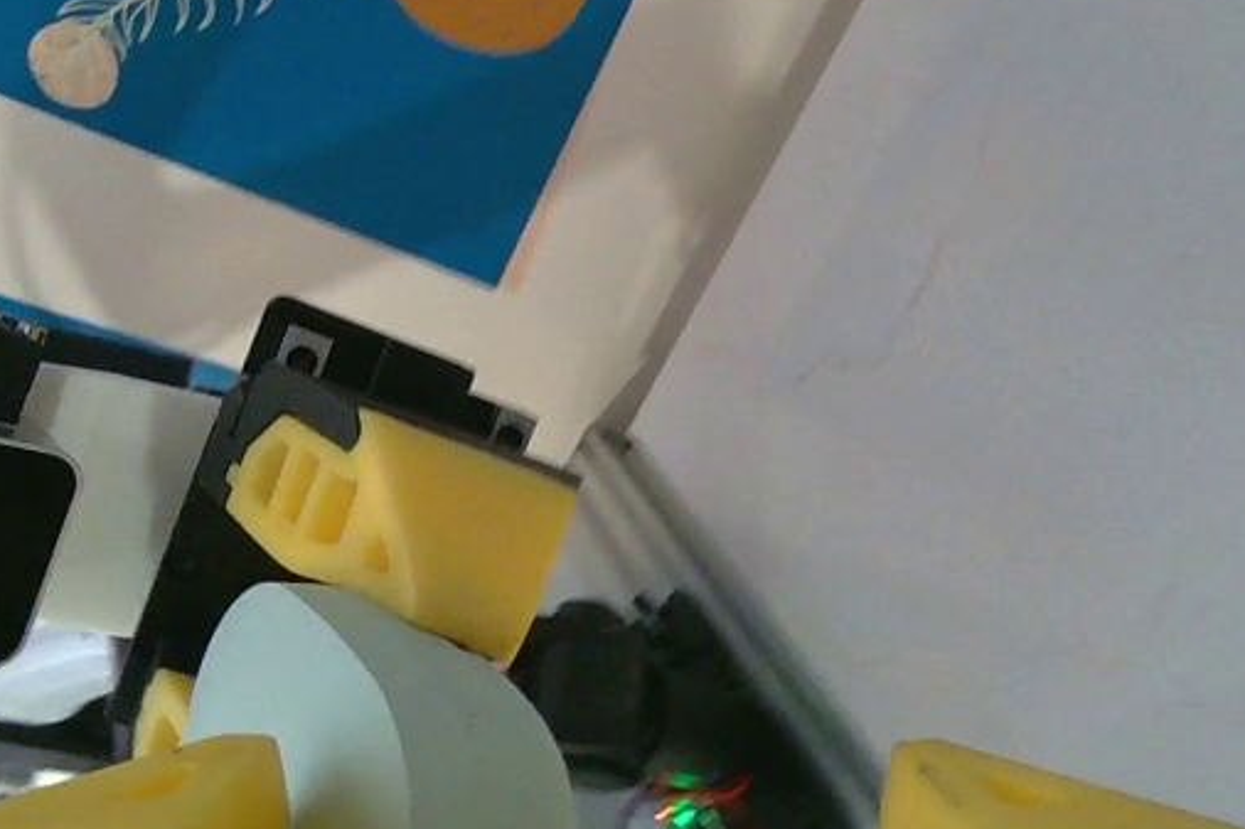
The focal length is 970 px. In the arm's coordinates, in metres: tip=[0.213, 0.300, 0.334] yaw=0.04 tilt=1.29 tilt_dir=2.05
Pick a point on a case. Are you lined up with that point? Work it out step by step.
Case: at (441, 817)
Spot straight below the gripper: (584, 781)
Gap right in the picture ~ -0.003 m
Gap up in the picture ~ -0.005 m
Picture right, in the arm's axes = (cos(yaw), sin(yaw)) = (cos(0.04), sin(0.04)) = (0.999, 0.040)
Picture up, in the arm's axes = (-sin(yaw), cos(yaw)) = (-0.040, 0.999)
Move = gap right * picture right + gap up * picture up = -0.003 * (0.999, 0.040) + (-0.005) * (-0.040, 0.999) = (-0.003, -0.005) m
Goal = tip + move = (0.213, 0.300) + (-0.003, -0.005) = (0.210, 0.295) m
Distance to move = sqrt((-0.003)**2 + (-0.005)**2) = 0.006 m
Lined up (within 0.02 m)? 0.006 < 0.02, so yes
